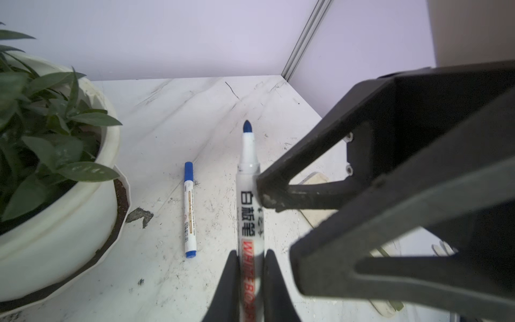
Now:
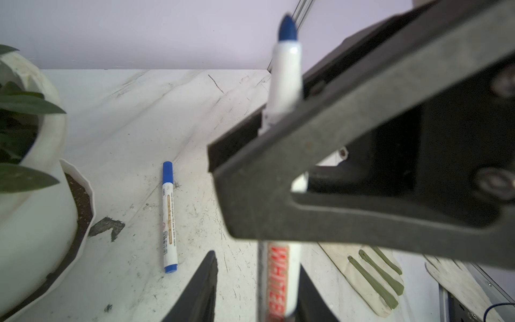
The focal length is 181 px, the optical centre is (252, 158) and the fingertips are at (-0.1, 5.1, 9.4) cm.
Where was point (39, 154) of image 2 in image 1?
[105, 156]
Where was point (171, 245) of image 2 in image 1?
[191, 234]
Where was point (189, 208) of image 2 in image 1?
[206, 204]
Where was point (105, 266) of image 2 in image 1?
[138, 248]
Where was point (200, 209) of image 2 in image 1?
[216, 205]
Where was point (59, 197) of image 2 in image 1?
[109, 188]
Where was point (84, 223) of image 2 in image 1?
[122, 211]
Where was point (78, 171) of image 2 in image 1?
[118, 168]
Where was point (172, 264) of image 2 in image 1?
[191, 250]
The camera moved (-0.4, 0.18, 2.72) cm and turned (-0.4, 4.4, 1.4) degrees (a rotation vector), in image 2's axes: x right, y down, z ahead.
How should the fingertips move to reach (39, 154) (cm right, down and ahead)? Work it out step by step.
Match in image 1: (105, 156)
Lens distortion: small
With the camera's turn undone = (105, 156) rotated by (0.4, -4.4, -1.4) degrees = (80, 159)
Parallax in x = 80 - 39 = 41 px
Pixels from centre = 80 - 252 = -172 px
Depth = (focal length × move right - pixels from centre × move ahead) / parallax = (181 × (-0.4) - (-172) × 2.72) / 41 = (-72.4 - (-467.84)) / 41 = 395.44 / 41 = 9.6 cm
Right of the camera = (x - centre x) × depth / focal length = (39 - 252) × 9.6 / 181 = -11.3 cm
Down from the camera = (y - centre y) × depth / focal length = (154 - 158) × 9.6 / 181 = -0.2 cm
From the fingertips = (right, down, depth) - fingertips = (-11.3, -0.2, 9.6) - (-0.1, 5.1, 9.4) = (-11.2, -5.3, 0.2) cm
Between the fingers? no
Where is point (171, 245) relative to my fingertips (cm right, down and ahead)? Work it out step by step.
Match in image 1: (191, 234)
Lens distortion: small
With the camera's turn undone = (191, 234) rotated by (0.4, -4.4, -1.4) degrees = (177, 236)
Parallax in y = 236 - 245 = -9 px, too small to triangulate
Estimated depth ≈ 20.8 cm
Right of the camera ≈ -9.3 cm
Down from the camera ≈ 9.3 cm
From the fingertips = (right, down, depth) - fingertips = (-9.3, 9.3, 20.8) - (-0.1, 5.1, 9.4) = (-9.2, 4.2, 11.4) cm
Between the fingers? no
